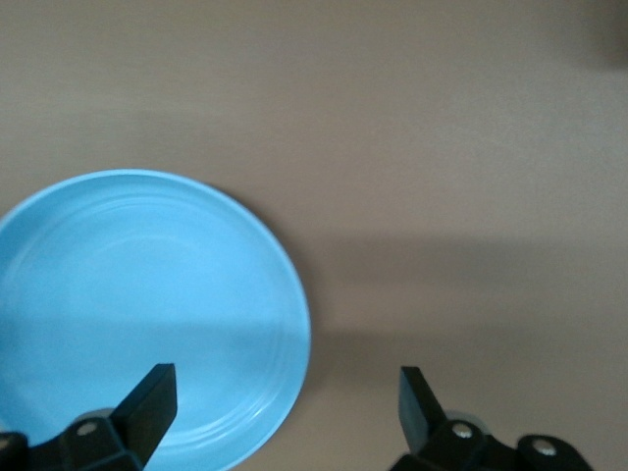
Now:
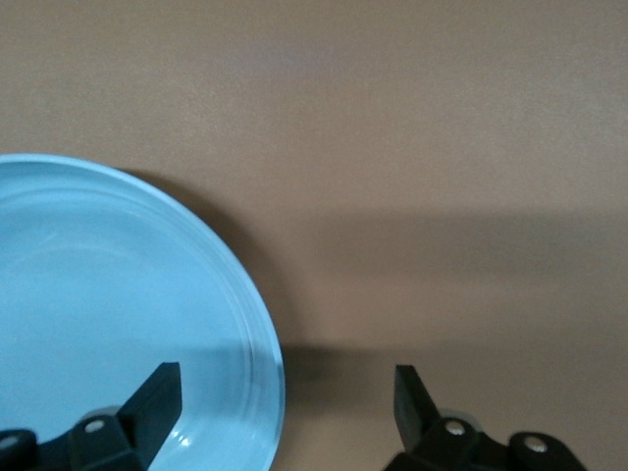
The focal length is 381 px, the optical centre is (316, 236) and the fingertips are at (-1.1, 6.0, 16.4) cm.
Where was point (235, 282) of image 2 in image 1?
[279, 272]
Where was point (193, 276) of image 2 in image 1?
[245, 265]
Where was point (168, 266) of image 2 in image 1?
[225, 256]
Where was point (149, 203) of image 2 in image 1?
[217, 206]
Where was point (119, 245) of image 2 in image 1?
[187, 237]
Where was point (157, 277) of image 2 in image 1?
[216, 264]
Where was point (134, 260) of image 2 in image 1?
[198, 250]
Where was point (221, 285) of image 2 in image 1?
[267, 274]
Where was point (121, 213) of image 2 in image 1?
[191, 213]
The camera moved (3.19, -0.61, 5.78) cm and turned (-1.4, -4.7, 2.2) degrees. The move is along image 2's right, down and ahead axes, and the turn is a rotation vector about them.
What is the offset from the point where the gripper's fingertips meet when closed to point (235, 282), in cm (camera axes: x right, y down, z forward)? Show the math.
Match in image 1: (279, 272)
Lens distortion: small
Corrected for the turn = (279, 272) rotated by (1.4, 4.7, -2.2) degrees = (312, 263)
Parallax in x = 312 − 235 = 77 px
Pixels from centre = 312 − 316 = -4 px
Depth = (focal length × move right − pixels from centre × move ahead) ÷ parallax = (381 × 3.19 − (-4) × 5.78) ÷ 77 = (1215.39 − (-23.12)) ÷ 77 = 1238.51 ÷ 77 = 16.1 cm
Right of the camera = (x − centre x) × depth ÷ focal length = (235 − 316) × 16.1 ÷ 381 = -3.4 cm
Down from the camera = (y − centre y) × depth ÷ focal length = (282 − 236) × 16.1 ÷ 381 = 1.9 cm
From the fingertips = (right, down, depth) − fingertips = (-3.4, 1.9, 16.1) − (-1.1, 6.0, 16.4) = (-2.3, -4.1, -0.3) cm
Between the fingers? no
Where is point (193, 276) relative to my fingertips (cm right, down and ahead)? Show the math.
Match in image 1: (245, 265)
Lens distortion: small
Corrected for the turn = (245, 265) rotated by (1.4, 4.7, -2.2) degrees = (278, 257)
Parallax in x = 278 − 193 = 85 px
Pixels from centre = 278 − 316 = -38 px
Depth = (focal length × move right − pixels from centre × move ahead) ÷ parallax = (381 × 3.19 − (-38) × 5.78) ÷ 85 = (1215.39 − (-219.64)) ÷ 85 = 1435.03 ÷ 85 = 16.9 cm
Right of the camera = (x − centre x) × depth ÷ focal length = (193 − 316) × 16.9 ÷ 381 = -5.5 cm
Down from the camera = (y − centre y) × depth ÷ focal length = (276 − 236) × 16.9 ÷ 381 = 1.8 cm
From the fingertips = (right, down, depth) − fingertips = (-5.5, 1.8, 16.9) − (-1.1, 6.0, 16.4) = (-4.4, -4.2, 0.5) cm
Between the fingers? no
